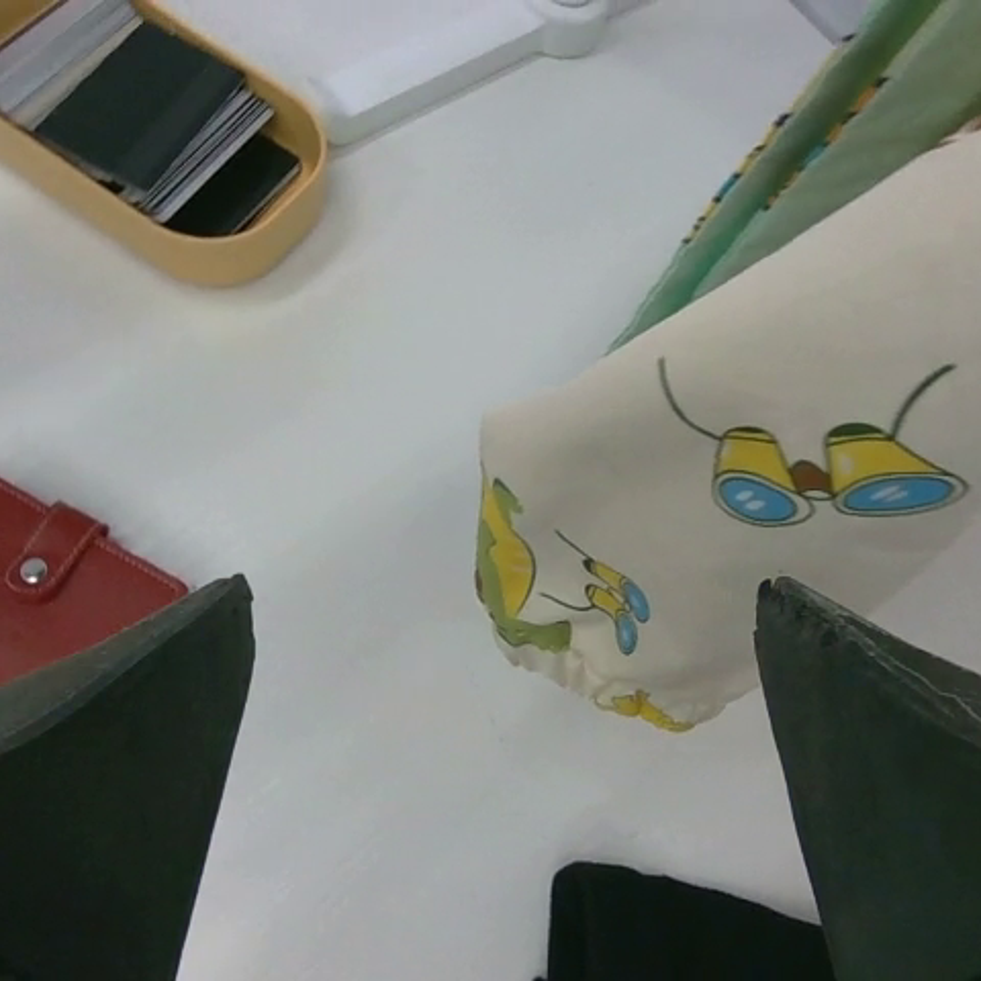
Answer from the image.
Ignoring left-right and up-down, how far ahead of the fingers along the gripper's axis is the red card holder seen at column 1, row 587, in m?
That'd be 0.103m.

Side offset from my fingertips to the red card holder, in m?
Probably 0.193m to the left.

How far left/right must the TCP travel to sit in line with the black cloth seen at column 644, row 928, in m?
Something like 0.054m to the right.

How far does the tan tray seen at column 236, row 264 sit to either side of the jaws, in m?
About 0.125m to the left.

How far to go forward till I'm level with the tan tray, in m?
About 0.257m.

